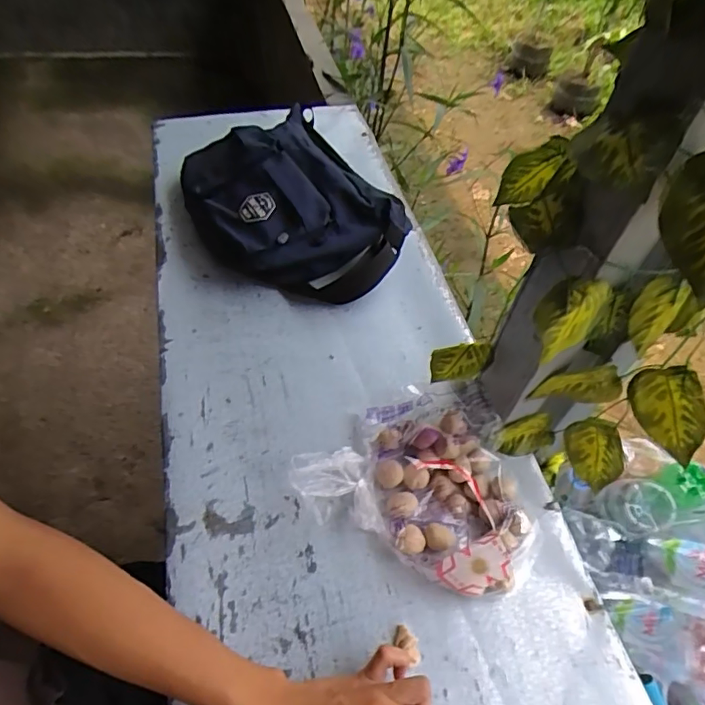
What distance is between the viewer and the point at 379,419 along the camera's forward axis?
595mm

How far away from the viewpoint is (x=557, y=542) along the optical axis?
53.9cm

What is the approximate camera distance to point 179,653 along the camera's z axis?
1.289ft

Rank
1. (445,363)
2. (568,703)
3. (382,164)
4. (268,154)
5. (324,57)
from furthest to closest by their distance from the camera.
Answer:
(324,57) → (382,164) → (268,154) → (445,363) → (568,703)

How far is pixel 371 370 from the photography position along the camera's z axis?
2.164 ft

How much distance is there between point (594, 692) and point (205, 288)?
63.1cm

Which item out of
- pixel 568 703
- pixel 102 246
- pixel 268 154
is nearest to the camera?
pixel 568 703

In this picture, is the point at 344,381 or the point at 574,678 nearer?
the point at 574,678

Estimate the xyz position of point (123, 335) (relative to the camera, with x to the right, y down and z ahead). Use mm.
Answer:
(-699, -53, 1568)

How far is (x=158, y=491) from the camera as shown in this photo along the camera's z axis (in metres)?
1.291

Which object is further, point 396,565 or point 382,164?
point 382,164

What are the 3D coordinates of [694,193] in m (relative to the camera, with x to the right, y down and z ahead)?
(0.198, -0.092, 0.298)

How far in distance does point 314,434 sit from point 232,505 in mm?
120

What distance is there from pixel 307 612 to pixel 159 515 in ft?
2.977

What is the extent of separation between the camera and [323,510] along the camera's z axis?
548mm

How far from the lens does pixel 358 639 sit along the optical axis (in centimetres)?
47.7

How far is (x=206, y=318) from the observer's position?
0.683m

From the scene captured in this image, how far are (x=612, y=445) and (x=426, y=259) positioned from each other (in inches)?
14.66

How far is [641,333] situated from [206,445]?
1.477ft

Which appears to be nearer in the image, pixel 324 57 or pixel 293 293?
pixel 293 293

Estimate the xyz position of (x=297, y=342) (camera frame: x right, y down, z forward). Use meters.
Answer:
(-0.072, -0.012, 0.672)

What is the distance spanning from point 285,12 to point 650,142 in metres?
1.294

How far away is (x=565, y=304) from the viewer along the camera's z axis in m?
0.390
